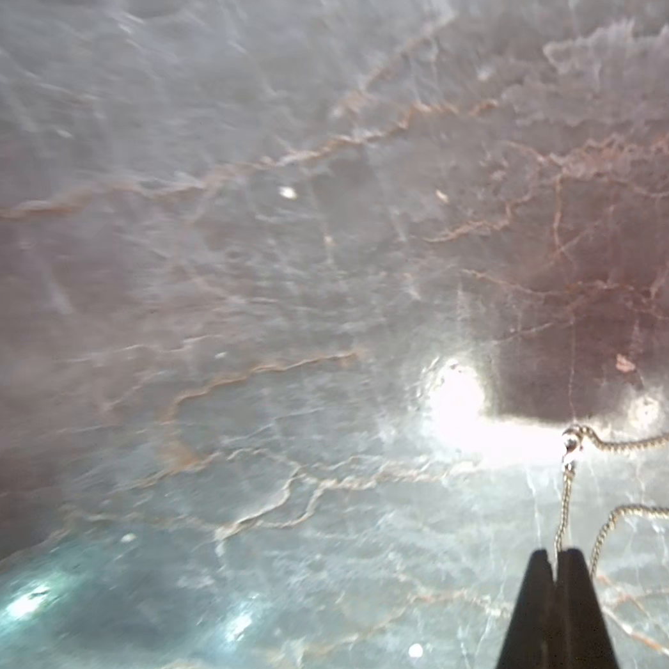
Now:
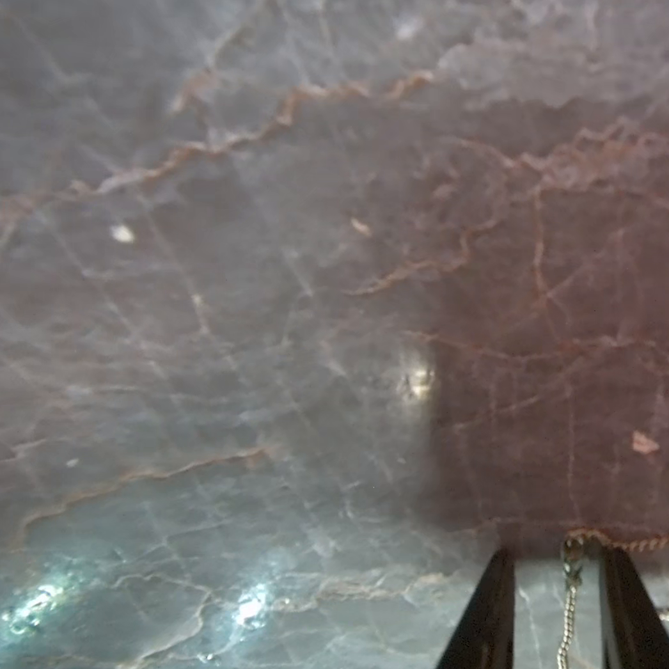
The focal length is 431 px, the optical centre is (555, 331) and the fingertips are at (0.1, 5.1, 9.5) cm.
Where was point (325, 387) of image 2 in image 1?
[405, 307]
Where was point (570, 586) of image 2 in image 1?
[567, 479]
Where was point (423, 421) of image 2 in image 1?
[470, 337]
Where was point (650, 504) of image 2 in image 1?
[628, 414]
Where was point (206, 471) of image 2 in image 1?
[313, 367]
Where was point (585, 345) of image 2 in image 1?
[585, 286]
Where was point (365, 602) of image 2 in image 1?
[412, 484]
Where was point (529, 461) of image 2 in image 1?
[542, 373]
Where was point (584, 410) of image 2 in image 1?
[583, 335]
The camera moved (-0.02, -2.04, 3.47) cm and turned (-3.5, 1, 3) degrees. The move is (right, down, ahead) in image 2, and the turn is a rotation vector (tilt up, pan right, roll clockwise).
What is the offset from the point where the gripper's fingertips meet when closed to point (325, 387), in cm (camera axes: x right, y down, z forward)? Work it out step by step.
In image 1: (405, 307)
Lens distortion: small
With the camera's turn undone = (405, 307) rotated by (3.5, -1, -3) degrees = (394, 288)
Parallax in y = 288 - 387 = -99 px
Pixels from centre = 288 - 331 = -43 px
Depth = (focal length * move down - pixels from centre * move ahead) / parallax = (431 * (-2.04) - (-43) * 3.47) / (-99) = (-879.24 - (-149.21)) / (-99) = -730.03 / (-99) = 7.4 cm
Right of the camera = (x - centre x) * depth / focal length = (325 - 555) * 7.4 / 431 = -3.9 cm
Down from the camera = (y - centre y) * depth / focal length = (387 - 331) * 7.4 / 431 = 1.0 cm
From the fingertips = (right, down, depth) - fingertips = (-3.9, 1.0, 7.4) - (0.1, 5.1, 9.5) = (-4.0, -4.1, -2.1) cm
Between the fingers? no
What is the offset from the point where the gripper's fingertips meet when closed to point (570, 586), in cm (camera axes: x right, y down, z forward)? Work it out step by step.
In image 1: (567, 479)
Lens distortion: small
With the camera's turn undone = (567, 479) rotated by (3.5, -1, -3) degrees = (566, 449)
Parallax in y = 449 - 586 = -137 px
Pixels from centre = 449 - 331 = 118 px
Depth = (focal length * move down - pixels from centre * move ahead) / parallax = (431 * (-2.04) - 118 * 3.47) / (-137) = (-879.24 - 409.46) / (-137) = -1288.7 / (-137) = 9.4 cm
Right of the camera: about 0.3 cm
Down from the camera: about 5.2 cm
From the fingertips = (right, down, depth) - fingertips = (0.3, 5.2, 9.4) - (0.1, 5.1, 9.5) = (0.2, 0.1, -0.1) cm
Between the fingers? yes
